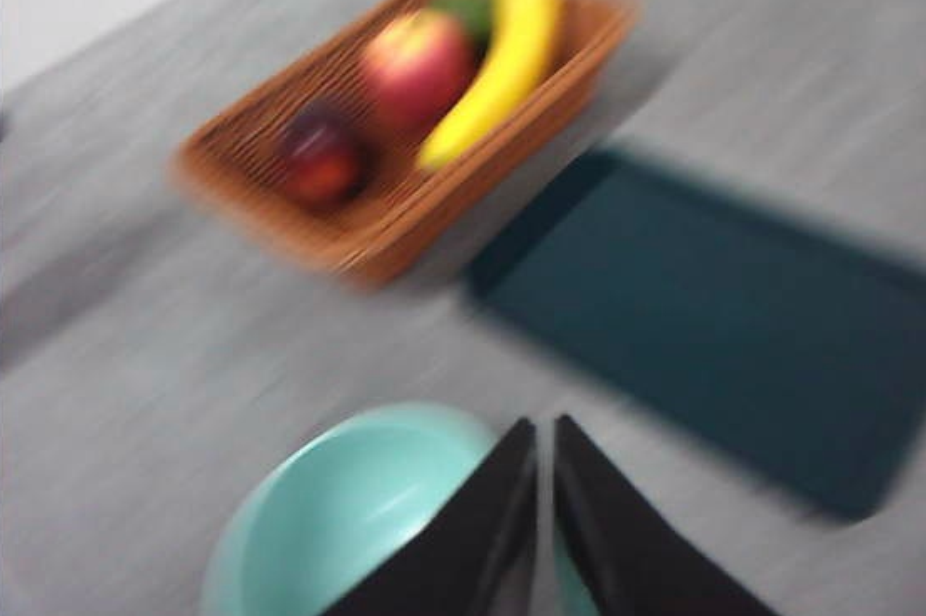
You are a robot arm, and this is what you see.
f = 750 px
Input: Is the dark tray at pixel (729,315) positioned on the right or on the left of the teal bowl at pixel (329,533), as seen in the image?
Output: right
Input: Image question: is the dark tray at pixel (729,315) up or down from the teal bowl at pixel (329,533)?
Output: up
